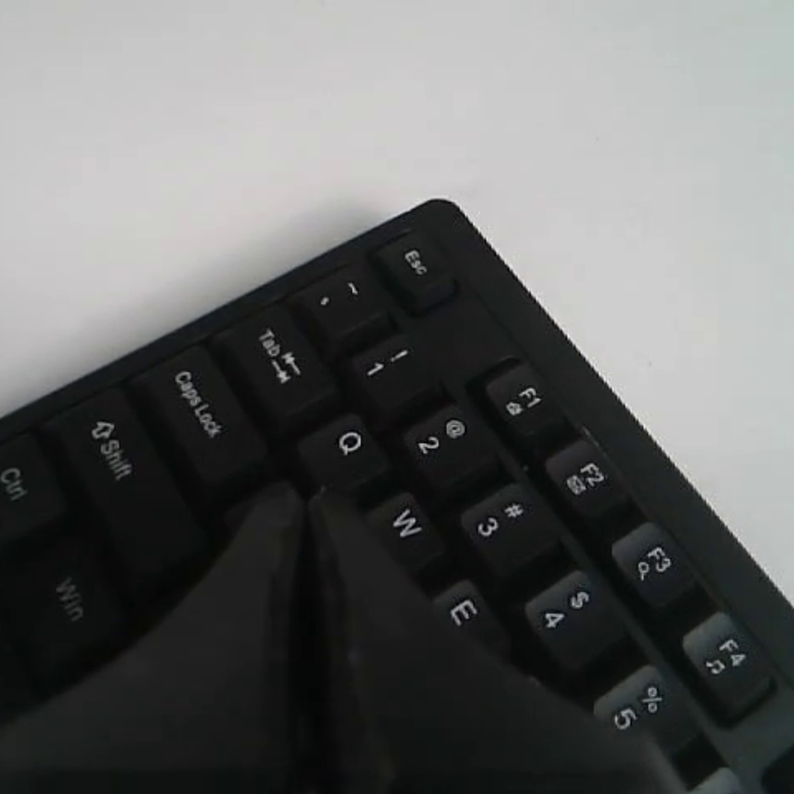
1. How far do I need to slide sideways to line up with the keyboard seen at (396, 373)? Tell me briefly.
Maybe 20 millimeters right.
2. In the gripper's own frame, what's the up/down move from the current aim to the keyboard? Tell me briefly.
Roughly 14 millimeters up.
3. How far to go forward till I'm level with the keyboard? Tell me briefly.
55 millimeters from the fingertips.
